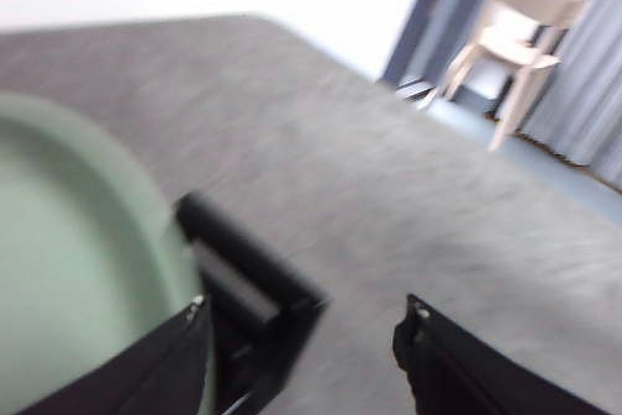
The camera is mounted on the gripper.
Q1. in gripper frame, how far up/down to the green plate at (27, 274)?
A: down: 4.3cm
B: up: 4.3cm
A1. A

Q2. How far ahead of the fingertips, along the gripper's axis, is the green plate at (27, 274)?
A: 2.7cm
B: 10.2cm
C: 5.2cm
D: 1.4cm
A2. B

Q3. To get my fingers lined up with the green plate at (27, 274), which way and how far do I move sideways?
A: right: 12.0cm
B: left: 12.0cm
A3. B

